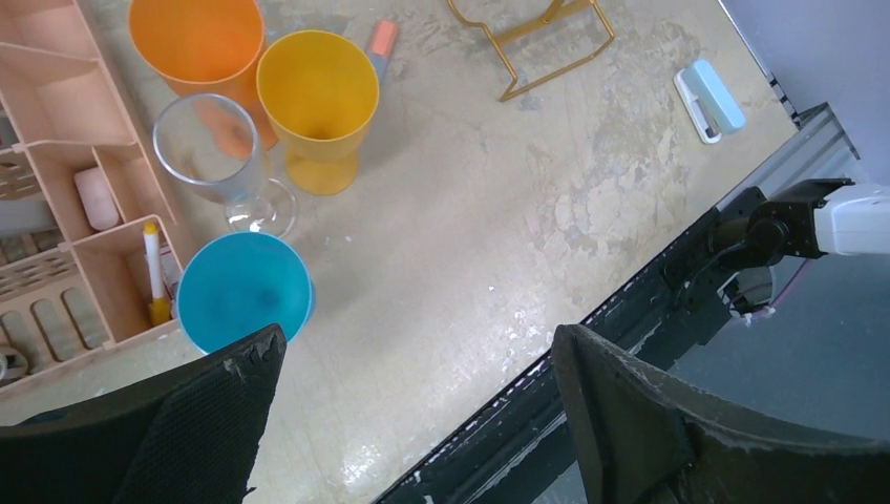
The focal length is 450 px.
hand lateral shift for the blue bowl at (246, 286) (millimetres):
left 155
